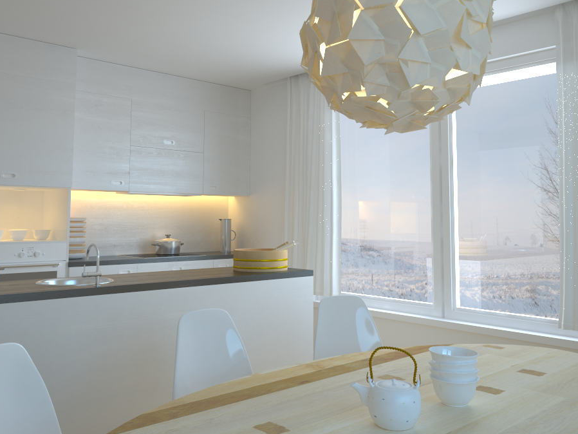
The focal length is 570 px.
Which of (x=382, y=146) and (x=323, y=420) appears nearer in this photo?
(x=323, y=420)

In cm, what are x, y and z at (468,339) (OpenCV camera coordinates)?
(131, 89, 423)

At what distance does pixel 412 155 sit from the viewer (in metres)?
4.69

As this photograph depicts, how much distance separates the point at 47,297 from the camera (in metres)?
2.76

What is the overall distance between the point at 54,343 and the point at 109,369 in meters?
0.33

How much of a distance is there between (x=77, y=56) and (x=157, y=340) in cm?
288

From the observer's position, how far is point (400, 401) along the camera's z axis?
5.12 feet

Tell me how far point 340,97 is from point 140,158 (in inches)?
149

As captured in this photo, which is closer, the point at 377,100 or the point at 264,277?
the point at 377,100

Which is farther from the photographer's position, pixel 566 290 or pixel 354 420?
pixel 566 290

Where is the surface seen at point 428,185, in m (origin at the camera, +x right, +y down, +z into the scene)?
(1.12, -0.26, 4.58)

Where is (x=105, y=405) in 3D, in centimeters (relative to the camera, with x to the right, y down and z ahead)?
(-93, 95, 296)

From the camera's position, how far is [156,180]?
537 centimetres

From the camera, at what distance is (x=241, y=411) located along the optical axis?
1.74 meters

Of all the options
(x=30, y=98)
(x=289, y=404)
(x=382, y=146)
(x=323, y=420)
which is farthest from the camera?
(x=382, y=146)

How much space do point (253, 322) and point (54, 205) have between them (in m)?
2.29

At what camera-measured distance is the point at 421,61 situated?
1621 millimetres

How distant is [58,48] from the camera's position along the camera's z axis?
4542mm

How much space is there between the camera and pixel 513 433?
5.14ft

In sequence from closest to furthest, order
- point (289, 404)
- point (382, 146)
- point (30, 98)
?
point (289, 404), point (30, 98), point (382, 146)

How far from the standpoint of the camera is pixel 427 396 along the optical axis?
188cm

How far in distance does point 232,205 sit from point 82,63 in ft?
7.35

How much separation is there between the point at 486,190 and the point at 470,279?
674 millimetres
